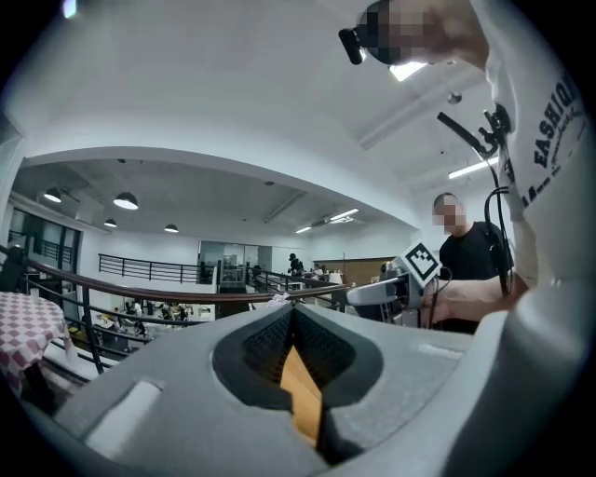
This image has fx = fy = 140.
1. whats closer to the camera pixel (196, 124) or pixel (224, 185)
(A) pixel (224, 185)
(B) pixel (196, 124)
(B)
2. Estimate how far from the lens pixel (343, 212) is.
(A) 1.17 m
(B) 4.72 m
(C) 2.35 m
(B)
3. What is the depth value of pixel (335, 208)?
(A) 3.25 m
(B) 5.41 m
(B)
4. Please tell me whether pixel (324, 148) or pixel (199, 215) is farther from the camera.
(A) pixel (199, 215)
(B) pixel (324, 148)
(A)
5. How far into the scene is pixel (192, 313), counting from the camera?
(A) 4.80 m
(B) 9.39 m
(A)
